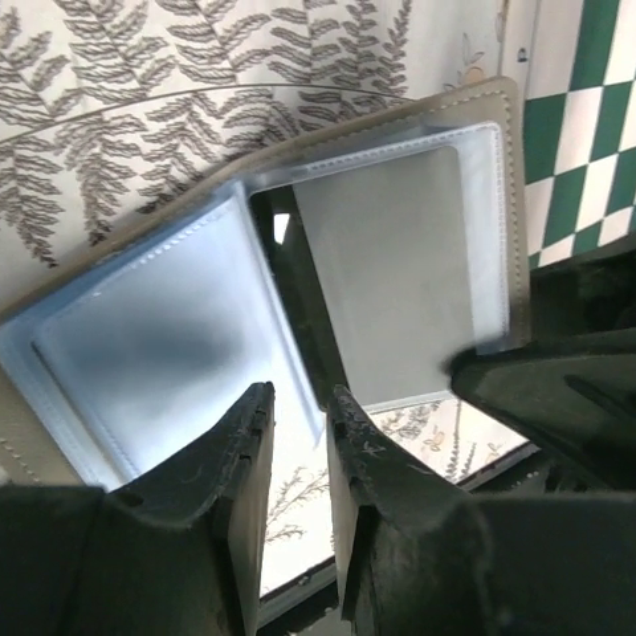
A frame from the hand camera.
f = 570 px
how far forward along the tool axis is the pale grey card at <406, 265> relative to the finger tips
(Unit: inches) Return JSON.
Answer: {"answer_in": 1.4}
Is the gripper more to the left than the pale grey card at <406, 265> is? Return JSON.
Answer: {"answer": true}
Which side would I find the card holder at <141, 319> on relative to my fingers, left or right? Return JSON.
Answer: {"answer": "left"}
